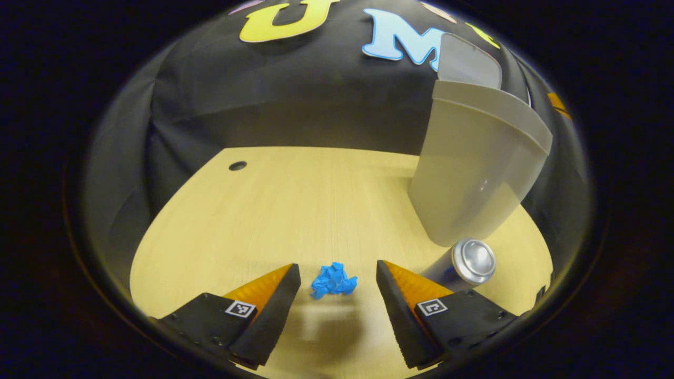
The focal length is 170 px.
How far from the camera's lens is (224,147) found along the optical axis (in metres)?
0.518

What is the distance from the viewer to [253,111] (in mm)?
441

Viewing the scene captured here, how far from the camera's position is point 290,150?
525 mm

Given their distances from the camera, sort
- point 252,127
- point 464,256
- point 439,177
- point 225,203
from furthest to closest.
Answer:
point 252,127
point 225,203
point 439,177
point 464,256

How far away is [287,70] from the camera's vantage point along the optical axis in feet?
1.201

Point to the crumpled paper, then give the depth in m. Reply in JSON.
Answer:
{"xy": [333, 281], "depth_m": 0.193}

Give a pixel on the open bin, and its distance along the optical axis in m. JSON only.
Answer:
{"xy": [474, 174], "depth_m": 0.178}

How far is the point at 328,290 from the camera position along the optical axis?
7.36 inches

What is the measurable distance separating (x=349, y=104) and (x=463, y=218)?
1.515 feet

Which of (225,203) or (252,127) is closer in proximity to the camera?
(225,203)

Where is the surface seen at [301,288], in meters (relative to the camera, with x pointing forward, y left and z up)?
(0.191, 0.049, -0.151)

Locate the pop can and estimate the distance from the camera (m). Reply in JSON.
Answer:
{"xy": [465, 263], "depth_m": 0.118}

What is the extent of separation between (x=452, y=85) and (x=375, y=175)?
326 mm

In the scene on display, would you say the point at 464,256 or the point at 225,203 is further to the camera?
the point at 225,203

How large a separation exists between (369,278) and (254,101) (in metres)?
0.608

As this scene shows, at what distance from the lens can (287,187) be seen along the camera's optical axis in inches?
14.50

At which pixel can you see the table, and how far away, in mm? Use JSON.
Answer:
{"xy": [263, 210], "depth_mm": 303}

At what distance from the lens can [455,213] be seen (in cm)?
22.5

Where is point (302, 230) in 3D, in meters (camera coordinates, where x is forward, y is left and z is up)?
(0.276, 0.060, -0.077)

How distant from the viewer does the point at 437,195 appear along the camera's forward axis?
26.9cm

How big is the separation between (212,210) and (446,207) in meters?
0.453
